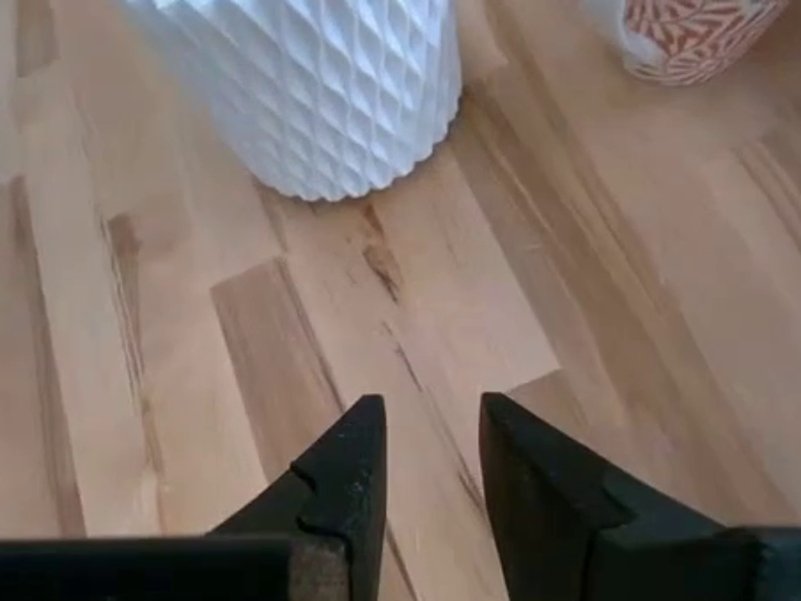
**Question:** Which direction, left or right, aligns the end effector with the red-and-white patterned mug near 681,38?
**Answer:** right

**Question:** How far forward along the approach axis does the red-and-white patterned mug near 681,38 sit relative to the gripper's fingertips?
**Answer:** approximately 6 in

